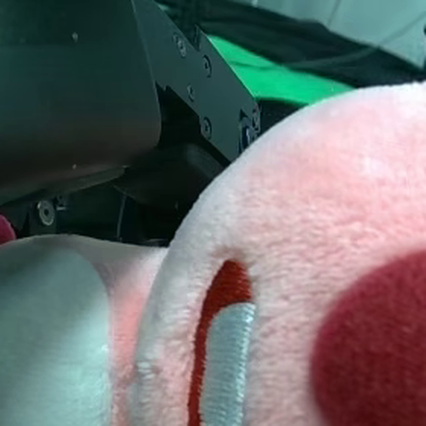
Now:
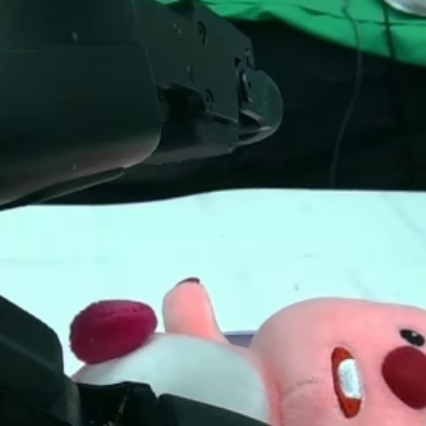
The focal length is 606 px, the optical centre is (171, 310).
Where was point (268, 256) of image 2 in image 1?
hidden
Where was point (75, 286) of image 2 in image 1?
hidden
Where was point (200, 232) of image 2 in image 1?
hidden
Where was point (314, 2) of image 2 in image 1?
out of view
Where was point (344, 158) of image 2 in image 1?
out of view
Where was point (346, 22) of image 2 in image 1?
out of view
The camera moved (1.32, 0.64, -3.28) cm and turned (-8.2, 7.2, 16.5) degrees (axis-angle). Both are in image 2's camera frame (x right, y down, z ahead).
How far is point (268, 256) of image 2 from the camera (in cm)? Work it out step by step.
In image 1: hidden, so can't triangulate
Estimated depth ≈ 47.1 cm
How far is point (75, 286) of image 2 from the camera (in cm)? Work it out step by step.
In image 1: hidden, so can't triangulate
Estimated depth ≈ 41.3 cm
